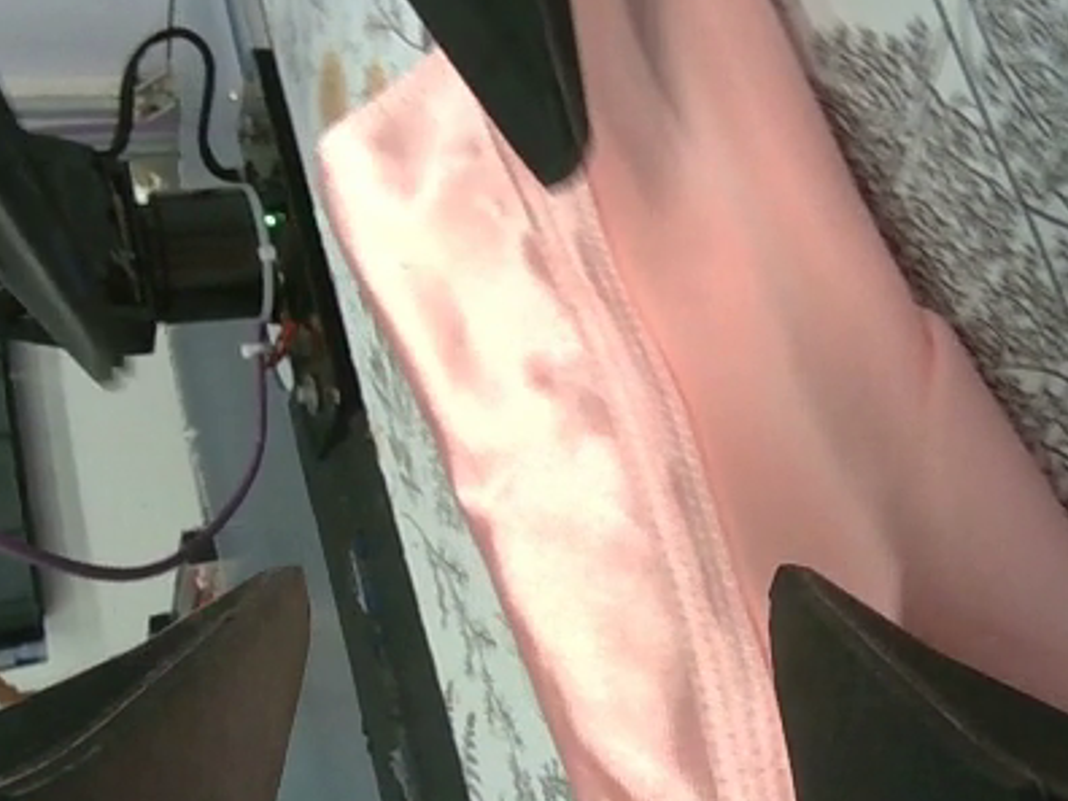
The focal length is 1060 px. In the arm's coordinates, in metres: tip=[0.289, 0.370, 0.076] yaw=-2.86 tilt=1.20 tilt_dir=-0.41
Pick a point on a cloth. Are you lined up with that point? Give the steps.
Cloth: pixel (686, 381)
Spot straight below the gripper: (820, 539)
Offset right in the image ≈ -0.043 m
Offset up in the image ≈ 0.019 m
Image right, in the arm's axes = (cos(yaw), sin(yaw)) = (cos(-2.86), sin(-2.86)) = (-0.961, -0.278)
Image up, in the arm's axes = (-sin(yaw), cos(yaw)) = (0.278, -0.961)
Move = offset right × image right + offset up × image up = -0.043 × (-0.961, -0.278) + 0.019 × (0.278, -0.961) = (0.047, -0.006) m
New position = tip + move = (0.289, 0.370) + (0.047, -0.006) = (0.336, 0.364) m
Distance to move = √(0.047² + (-0.006)²) = 0.047 m
Lined up (within 0.02 m)? 0.047 ≥ 0.02, so no
